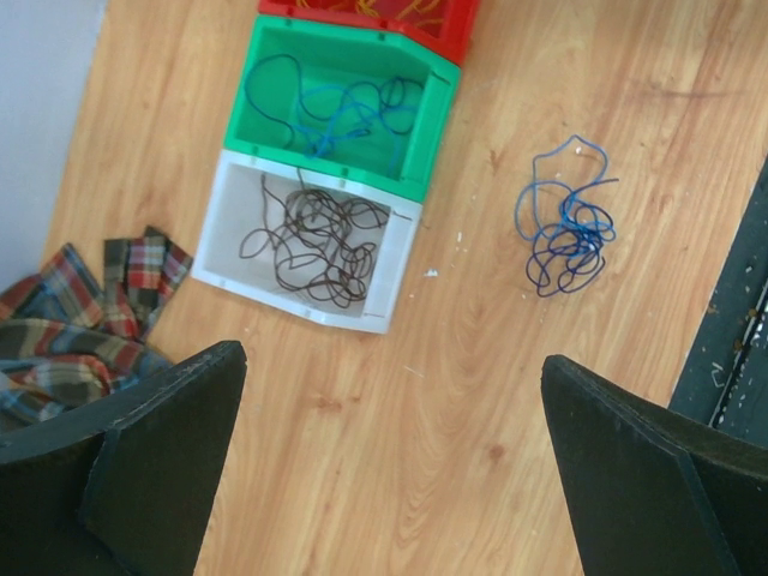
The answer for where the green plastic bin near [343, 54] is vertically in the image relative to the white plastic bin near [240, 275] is up.
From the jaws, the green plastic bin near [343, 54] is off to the left as seen in the photo.
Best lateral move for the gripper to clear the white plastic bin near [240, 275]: right.
